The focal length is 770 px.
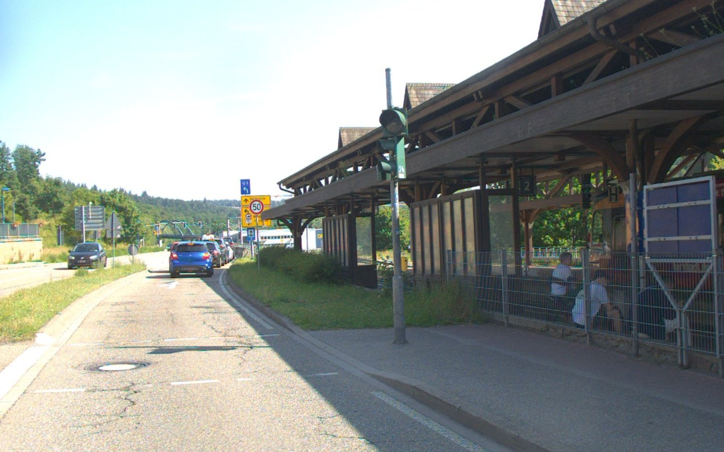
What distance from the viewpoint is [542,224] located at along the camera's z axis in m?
50.4

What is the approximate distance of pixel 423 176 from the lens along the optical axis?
18485mm

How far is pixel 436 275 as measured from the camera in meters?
17.0

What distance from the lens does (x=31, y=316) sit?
12.8 m

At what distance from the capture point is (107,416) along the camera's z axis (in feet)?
22.7

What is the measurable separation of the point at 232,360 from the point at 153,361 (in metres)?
1.06

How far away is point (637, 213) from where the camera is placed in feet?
30.3

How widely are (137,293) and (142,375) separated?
14.9 m

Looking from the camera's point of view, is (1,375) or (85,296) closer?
(1,375)

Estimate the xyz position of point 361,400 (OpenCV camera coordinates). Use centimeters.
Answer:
(-1, 162, 746)

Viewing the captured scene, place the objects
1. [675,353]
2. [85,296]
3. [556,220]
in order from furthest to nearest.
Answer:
1. [556,220]
2. [85,296]
3. [675,353]

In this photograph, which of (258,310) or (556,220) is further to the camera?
(556,220)

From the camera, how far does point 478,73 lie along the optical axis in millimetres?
16012

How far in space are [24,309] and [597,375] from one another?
37.7 feet

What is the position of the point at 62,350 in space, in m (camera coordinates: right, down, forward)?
(-4.38, 1.73, 11.23)

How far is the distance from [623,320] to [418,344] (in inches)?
112

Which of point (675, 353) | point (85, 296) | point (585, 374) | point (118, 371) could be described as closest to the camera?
point (585, 374)

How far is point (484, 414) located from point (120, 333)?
887 centimetres

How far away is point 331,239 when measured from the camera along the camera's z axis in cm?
2670

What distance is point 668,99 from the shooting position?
29.5 ft

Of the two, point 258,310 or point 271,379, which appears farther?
point 258,310

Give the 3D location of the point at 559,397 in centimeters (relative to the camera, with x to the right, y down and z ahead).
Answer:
(179, 148, 694)

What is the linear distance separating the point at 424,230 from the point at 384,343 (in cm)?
686
